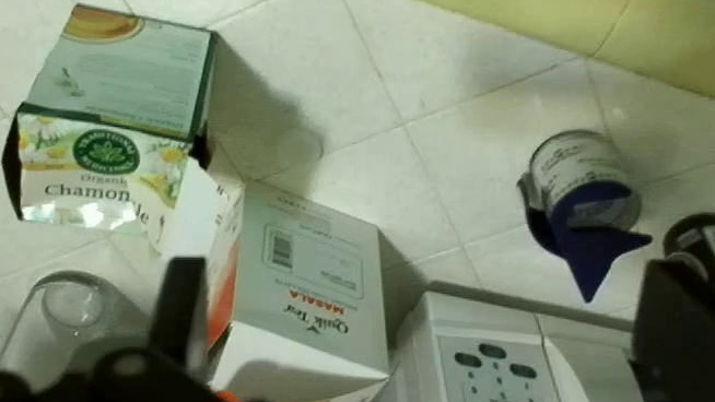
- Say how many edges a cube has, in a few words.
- Twelve edges
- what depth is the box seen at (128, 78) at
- approximately 382 millimeters
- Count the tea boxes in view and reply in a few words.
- Two tea boxes
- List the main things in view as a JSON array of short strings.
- ["chamomile tea box", "masala tea box", "clear glass", "can with a dark blue object against it", "white device with dark oval buttons"]
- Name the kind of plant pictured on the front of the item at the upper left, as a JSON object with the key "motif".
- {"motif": "white and yellow daisy-like flowers"}
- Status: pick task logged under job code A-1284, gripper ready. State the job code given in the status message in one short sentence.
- The job code is A-1284.
